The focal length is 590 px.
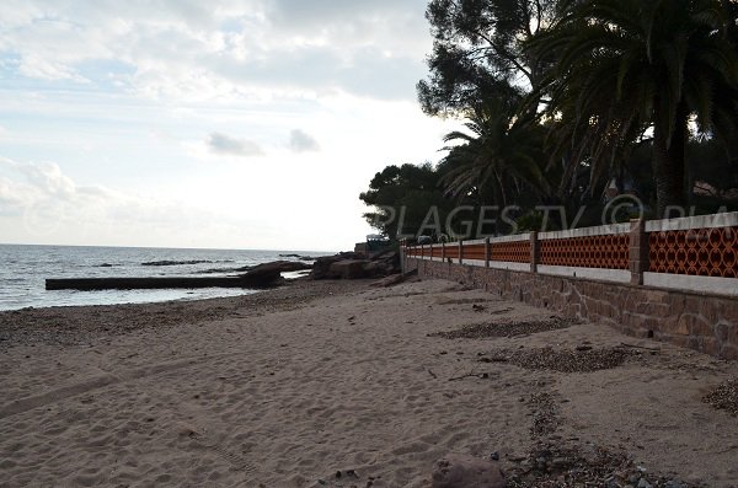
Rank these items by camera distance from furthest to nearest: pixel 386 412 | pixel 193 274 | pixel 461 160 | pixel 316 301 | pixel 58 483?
1. pixel 193 274
2. pixel 461 160
3. pixel 316 301
4. pixel 386 412
5. pixel 58 483

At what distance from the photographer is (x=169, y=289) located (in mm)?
38312

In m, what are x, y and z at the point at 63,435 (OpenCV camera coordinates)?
(-3.00, 1.88, 5.83)

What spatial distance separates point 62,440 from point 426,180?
4965cm

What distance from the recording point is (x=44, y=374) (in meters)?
8.67

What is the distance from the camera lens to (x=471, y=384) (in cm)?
670

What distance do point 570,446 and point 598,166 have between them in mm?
11303

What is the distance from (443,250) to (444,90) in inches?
371

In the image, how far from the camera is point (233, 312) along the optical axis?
62.8ft

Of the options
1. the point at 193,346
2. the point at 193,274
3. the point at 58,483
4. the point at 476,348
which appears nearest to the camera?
the point at 58,483

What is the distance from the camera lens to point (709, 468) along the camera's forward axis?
396 centimetres

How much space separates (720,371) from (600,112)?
8.06 m

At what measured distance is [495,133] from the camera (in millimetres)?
25750

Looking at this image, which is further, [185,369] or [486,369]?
[185,369]

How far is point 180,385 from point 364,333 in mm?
4098

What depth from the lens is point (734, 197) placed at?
30625mm

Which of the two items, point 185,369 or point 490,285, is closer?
point 185,369

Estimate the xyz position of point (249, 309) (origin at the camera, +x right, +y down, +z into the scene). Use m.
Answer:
(-4.16, 2.26, 20.61)

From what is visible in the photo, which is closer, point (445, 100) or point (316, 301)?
point (316, 301)

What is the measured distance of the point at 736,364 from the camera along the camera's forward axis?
232 inches

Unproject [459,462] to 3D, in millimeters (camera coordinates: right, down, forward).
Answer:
(630, 1526, 4145)

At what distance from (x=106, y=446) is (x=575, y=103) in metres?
11.5

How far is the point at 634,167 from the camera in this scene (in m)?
33.7
